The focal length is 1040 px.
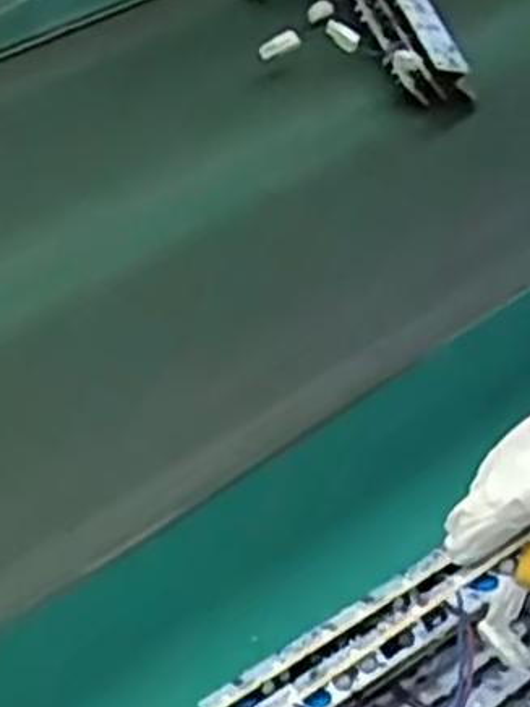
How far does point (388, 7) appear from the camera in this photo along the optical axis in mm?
721

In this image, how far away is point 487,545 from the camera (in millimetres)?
330

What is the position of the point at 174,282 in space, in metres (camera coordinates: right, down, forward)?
(-0.061, -0.047, 0.695)

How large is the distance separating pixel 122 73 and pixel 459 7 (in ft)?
1.537

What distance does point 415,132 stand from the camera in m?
0.677

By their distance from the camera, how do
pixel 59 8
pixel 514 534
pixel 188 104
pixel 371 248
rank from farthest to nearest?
1. pixel 59 8
2. pixel 188 104
3. pixel 371 248
4. pixel 514 534

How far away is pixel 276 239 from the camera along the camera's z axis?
65.9cm

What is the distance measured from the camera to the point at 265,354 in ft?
2.391

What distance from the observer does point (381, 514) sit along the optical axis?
0.483 metres

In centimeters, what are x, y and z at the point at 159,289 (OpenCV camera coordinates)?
(-7.1, -4.3, 70.0)

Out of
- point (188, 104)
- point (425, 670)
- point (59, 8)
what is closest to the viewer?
point (425, 670)

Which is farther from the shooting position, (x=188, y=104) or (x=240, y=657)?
(x=188, y=104)

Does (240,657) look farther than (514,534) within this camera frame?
Yes

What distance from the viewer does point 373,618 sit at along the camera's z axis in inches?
16.92

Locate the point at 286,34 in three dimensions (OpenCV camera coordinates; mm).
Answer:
(14, -210, 682)

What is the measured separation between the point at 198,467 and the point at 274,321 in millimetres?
216

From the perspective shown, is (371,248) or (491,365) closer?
(491,365)

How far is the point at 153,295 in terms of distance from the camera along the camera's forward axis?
70.3cm

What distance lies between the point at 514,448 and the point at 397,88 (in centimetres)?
40.0

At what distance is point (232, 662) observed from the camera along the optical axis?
48.1 centimetres

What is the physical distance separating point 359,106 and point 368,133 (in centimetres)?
1.9

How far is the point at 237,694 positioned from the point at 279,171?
0.398 metres

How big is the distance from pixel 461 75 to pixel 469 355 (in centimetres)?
23.4
